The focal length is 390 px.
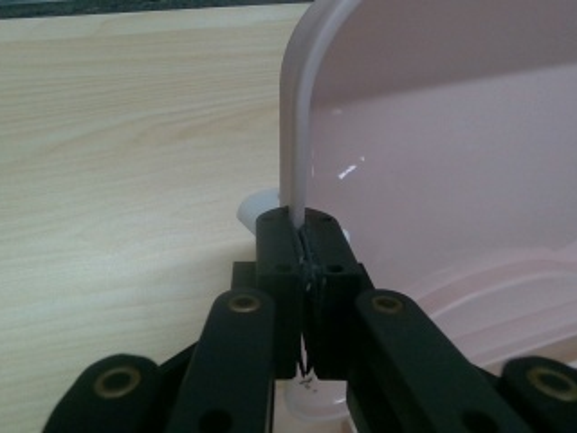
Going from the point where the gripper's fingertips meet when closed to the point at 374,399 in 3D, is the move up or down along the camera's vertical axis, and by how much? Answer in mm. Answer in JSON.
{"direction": "down", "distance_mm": 25}

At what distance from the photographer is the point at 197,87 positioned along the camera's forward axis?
1.023 feet

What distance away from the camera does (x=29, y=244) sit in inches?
10.16

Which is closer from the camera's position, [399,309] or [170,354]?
[399,309]

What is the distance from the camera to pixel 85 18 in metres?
0.299

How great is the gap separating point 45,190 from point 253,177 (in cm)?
15.3

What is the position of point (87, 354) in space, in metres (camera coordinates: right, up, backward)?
(-0.137, -0.094, -0.255)

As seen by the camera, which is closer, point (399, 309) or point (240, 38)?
point (399, 309)

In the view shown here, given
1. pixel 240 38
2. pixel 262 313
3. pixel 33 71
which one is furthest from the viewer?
pixel 240 38

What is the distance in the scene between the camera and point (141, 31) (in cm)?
30.9

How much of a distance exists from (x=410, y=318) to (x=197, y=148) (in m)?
0.259

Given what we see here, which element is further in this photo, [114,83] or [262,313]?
[114,83]

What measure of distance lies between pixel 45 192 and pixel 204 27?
0.184 meters

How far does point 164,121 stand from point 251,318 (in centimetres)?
26.5

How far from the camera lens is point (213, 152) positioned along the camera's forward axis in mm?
305

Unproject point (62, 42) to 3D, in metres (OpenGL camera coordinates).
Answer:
(-0.177, 0.136, -0.291)

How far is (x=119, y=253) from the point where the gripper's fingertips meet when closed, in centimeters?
20.1

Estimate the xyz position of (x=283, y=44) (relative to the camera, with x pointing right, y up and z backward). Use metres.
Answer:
(-0.004, 0.149, -0.338)

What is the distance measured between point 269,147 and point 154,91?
0.334 ft

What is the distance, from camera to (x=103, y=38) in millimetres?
300

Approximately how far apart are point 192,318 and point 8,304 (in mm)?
124

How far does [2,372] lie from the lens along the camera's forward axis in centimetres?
24.0

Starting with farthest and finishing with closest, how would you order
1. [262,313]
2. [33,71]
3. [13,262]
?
[33,71], [13,262], [262,313]

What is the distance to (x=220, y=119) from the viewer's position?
311mm

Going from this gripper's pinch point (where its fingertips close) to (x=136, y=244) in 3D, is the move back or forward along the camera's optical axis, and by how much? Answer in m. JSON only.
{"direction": "forward", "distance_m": 0.163}

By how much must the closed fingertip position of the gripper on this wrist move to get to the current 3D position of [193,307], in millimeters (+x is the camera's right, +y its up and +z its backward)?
(-69, -58, -165)

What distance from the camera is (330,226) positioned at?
10.4 centimetres
